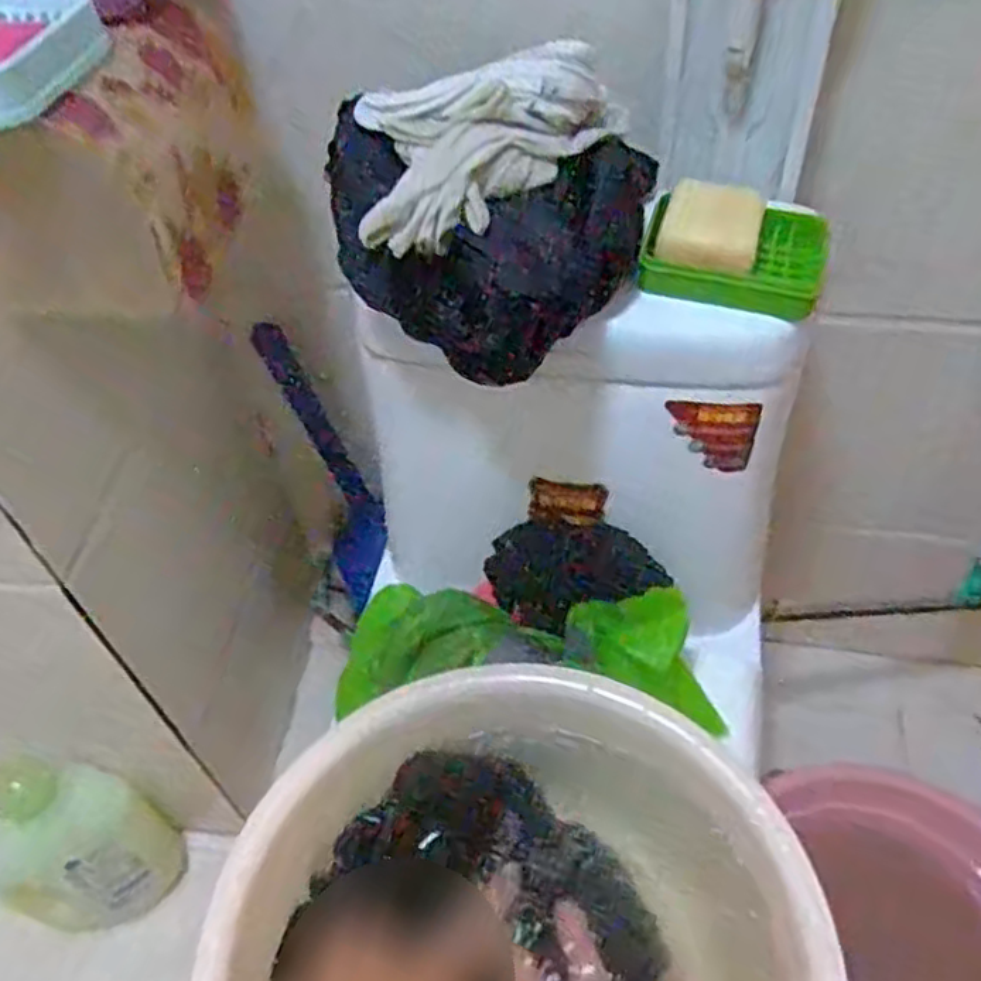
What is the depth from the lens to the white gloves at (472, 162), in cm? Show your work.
Opposite edges: (376, 203), (625, 133)
True span across the view: about 15.4 cm
Span in the image = sqrt((625 - 376)^2 + (203 - 133)^2) = 259 px
Focal length: about 870 px
Depth = focal length * true span / span in the image = 870 * 15.4 / 259 = 51.7 cm
